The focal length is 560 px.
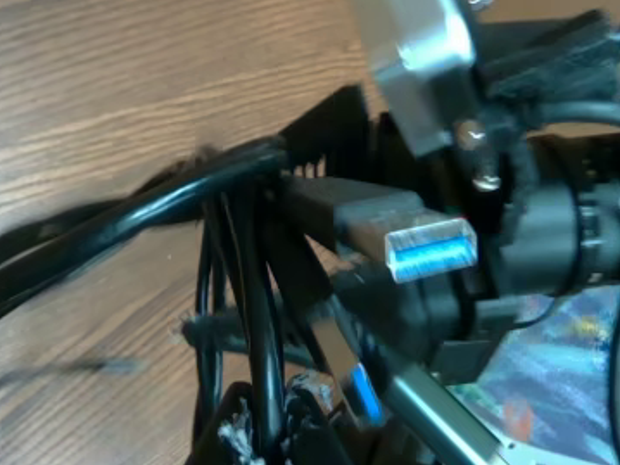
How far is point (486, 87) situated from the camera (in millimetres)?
126

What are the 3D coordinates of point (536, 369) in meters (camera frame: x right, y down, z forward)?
(0.429, 0.259, 1.100)

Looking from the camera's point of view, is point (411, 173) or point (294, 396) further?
point (411, 173)

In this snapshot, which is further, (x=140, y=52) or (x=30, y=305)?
(x=140, y=52)

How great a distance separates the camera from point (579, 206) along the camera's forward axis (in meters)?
0.18

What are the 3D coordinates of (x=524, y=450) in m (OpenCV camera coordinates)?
(0.160, 0.163, 0.435)

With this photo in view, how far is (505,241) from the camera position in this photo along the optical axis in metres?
0.17

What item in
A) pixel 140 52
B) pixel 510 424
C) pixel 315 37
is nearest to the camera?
pixel 140 52

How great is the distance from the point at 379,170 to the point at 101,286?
343 millimetres

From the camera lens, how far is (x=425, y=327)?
0.543 feet

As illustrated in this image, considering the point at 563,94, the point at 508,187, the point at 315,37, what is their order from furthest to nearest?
the point at 315,37, the point at 508,187, the point at 563,94

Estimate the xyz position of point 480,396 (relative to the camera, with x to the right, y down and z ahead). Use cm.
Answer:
(36.1, 34.7, 122.1)

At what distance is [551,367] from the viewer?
107.4 cm

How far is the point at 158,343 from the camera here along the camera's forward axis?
1.626ft

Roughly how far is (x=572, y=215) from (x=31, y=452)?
40.9 centimetres

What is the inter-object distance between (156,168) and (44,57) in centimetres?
13.5

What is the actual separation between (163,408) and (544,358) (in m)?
0.82

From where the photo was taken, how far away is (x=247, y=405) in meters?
0.08

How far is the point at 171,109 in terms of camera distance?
54.5 cm

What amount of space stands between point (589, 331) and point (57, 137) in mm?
909

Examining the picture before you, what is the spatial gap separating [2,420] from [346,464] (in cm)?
42.2

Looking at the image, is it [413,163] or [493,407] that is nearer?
[413,163]

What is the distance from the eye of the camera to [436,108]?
0.448 ft
